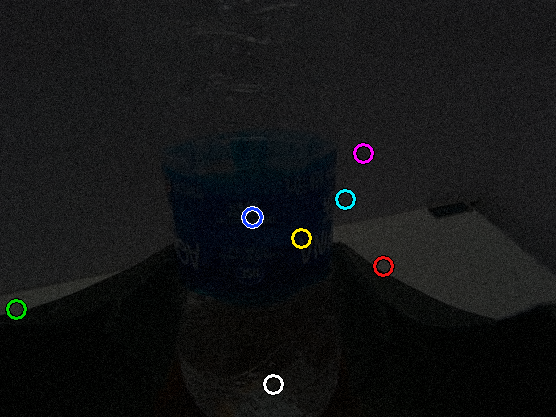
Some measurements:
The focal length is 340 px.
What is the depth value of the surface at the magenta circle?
That's 568 mm.

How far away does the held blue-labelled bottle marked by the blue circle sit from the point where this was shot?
It's roughly 116 mm from the lens.

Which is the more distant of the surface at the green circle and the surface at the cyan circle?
the surface at the cyan circle

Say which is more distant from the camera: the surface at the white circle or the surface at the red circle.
The surface at the red circle is further.

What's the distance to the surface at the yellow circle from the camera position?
About 125 mm from the camera.

